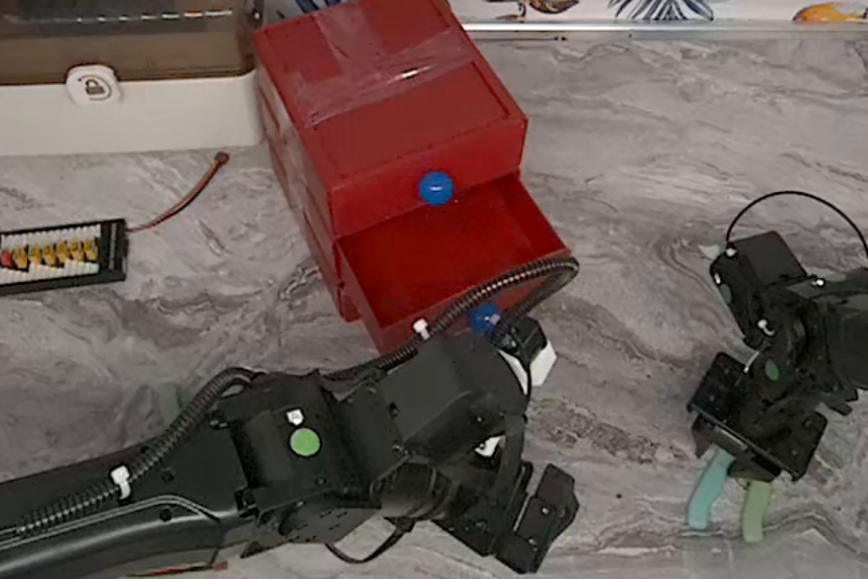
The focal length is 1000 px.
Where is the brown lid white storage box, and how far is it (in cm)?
(58, 31), 98.9 cm
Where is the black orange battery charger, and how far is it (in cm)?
(55, 257), 101.2 cm
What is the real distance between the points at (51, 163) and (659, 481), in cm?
71.2
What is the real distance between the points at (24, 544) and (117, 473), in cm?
4.8
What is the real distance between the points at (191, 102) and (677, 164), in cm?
53.4
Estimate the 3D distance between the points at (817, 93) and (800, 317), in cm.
57.5
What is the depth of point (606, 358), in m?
0.965
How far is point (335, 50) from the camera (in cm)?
91.6
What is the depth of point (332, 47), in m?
0.921
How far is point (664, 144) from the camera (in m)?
1.140
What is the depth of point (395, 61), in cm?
91.1
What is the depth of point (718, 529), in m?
0.868
